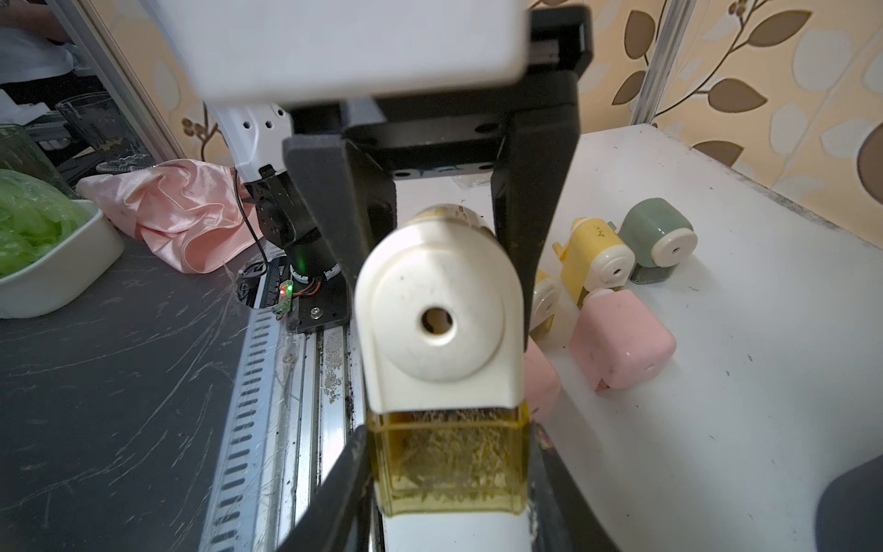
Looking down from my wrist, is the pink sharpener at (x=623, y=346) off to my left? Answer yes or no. no
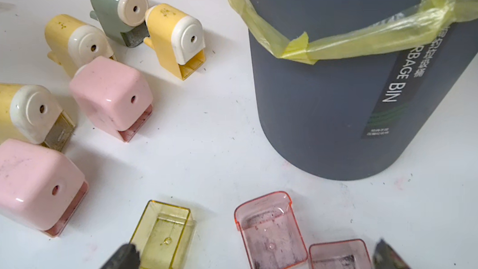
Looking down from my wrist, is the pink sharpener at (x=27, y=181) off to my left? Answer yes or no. yes
